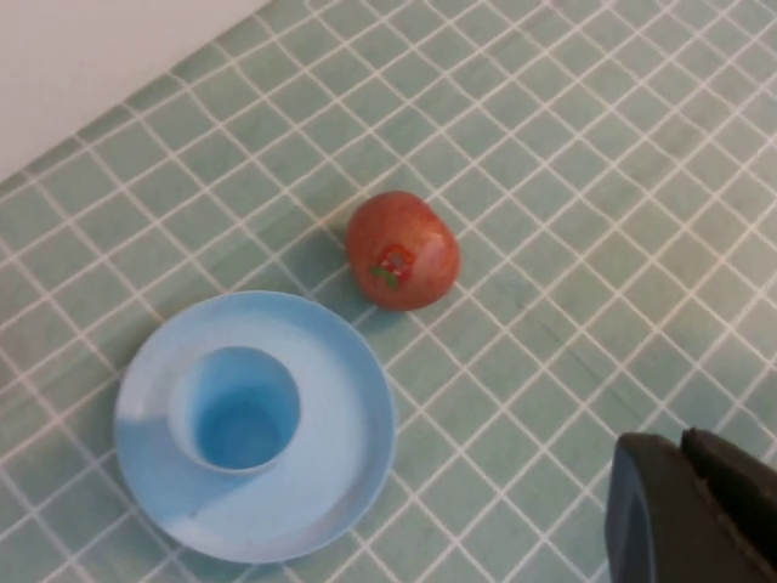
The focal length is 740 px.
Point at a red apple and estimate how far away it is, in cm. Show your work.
Position in the image: (401, 248)
Edges: (374, 197), (427, 304)
Size in pixels = √((427 - 374)² + (304 - 197)²) = 119 px
True size ≈ 9.0 cm
Distance = focal length · true size / size in pixels = 740 · 9.0 / 119 = 56.0 cm
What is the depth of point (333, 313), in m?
0.547
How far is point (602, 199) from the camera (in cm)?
64.4
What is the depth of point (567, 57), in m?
0.709
